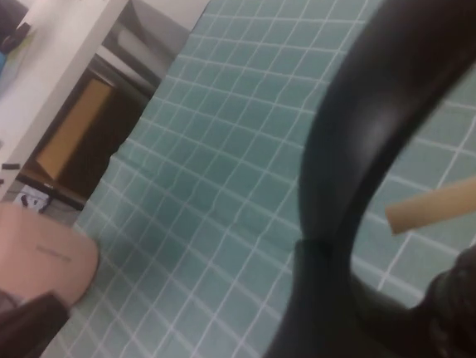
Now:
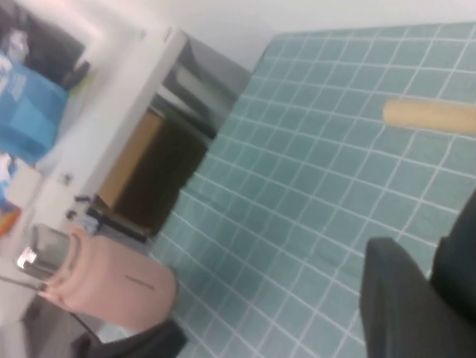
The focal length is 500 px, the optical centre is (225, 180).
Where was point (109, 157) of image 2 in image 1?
[38, 122]
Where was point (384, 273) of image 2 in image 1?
on the gripper
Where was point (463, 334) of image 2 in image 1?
on the gripper
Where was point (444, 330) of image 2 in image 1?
on the gripper
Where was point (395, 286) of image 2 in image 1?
on the gripper
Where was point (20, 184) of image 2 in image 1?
out of view
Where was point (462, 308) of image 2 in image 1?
on the gripper
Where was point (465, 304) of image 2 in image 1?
on the gripper
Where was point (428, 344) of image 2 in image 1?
on the gripper
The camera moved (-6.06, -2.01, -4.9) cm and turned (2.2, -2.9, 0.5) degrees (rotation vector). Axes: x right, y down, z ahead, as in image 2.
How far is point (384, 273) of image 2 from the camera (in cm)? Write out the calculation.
Match in image 1: it moves with the camera, so can't triangulate
Depth ≈ 10.3 cm
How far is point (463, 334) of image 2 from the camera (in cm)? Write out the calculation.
Match in image 1: it moves with the camera, so can't triangulate
Depth ≈ 7.8 cm
